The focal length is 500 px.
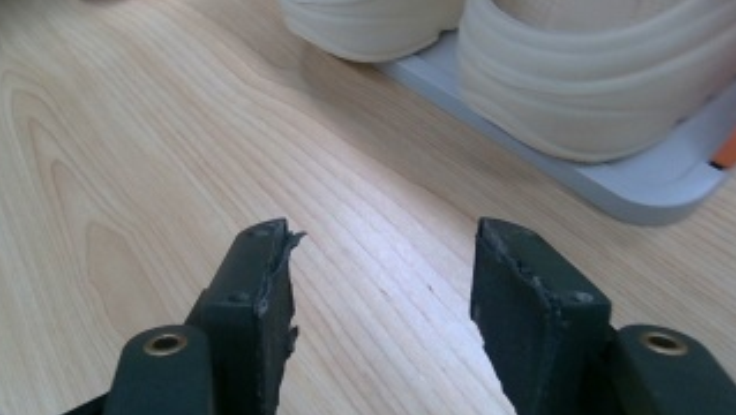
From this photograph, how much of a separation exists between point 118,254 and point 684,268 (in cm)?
22.9

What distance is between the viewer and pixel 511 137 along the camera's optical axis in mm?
212

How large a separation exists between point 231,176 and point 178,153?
0.038 meters

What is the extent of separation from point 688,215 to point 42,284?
27.1 centimetres

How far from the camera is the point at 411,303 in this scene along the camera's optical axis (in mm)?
186

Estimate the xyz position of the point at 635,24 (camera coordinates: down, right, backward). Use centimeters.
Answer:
(-5.4, 7.9, -15.5)

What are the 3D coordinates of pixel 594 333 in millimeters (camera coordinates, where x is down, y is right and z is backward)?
(18, 33, -74)

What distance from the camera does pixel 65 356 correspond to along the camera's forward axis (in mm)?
199

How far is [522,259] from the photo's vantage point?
0.285 feet

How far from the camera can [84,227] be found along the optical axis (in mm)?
238

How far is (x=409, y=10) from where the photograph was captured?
0.225 metres

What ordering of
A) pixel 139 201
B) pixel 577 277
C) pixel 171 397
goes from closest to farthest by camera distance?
pixel 171 397 < pixel 577 277 < pixel 139 201

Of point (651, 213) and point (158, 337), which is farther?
point (651, 213)

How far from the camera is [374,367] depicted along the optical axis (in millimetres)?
175

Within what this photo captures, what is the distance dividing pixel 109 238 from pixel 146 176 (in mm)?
37

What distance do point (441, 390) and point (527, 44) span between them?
0.380ft

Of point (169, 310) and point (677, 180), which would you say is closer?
point (677, 180)

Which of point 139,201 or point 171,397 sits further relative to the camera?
point 139,201

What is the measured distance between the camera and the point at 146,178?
0.248m

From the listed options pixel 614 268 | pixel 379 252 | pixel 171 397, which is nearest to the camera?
pixel 171 397

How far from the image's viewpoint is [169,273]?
213mm

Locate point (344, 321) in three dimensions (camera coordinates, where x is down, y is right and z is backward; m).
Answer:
(0.043, -0.009, -0.187)

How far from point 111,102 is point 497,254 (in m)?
0.272
